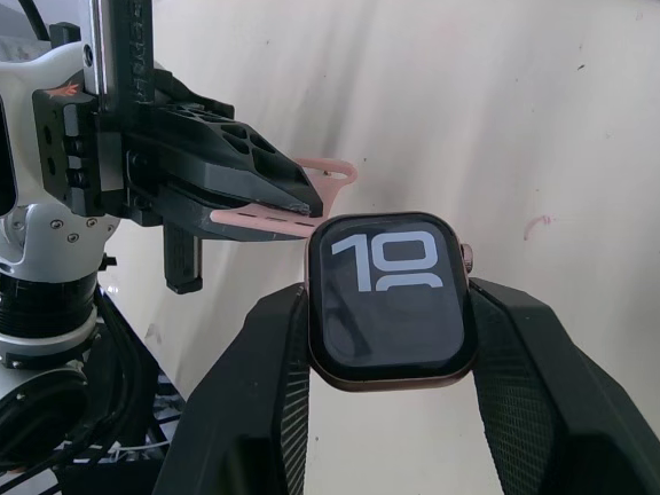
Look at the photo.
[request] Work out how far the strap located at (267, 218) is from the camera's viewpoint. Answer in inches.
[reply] 5.0 inches
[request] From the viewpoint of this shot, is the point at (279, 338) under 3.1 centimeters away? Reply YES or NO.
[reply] NO
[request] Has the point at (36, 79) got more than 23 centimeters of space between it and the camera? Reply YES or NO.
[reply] NO
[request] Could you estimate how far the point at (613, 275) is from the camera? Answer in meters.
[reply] 0.132 meters
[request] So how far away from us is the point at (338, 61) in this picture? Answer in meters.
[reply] 0.267 meters
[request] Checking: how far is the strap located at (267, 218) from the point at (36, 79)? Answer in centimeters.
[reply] 10.0 centimeters
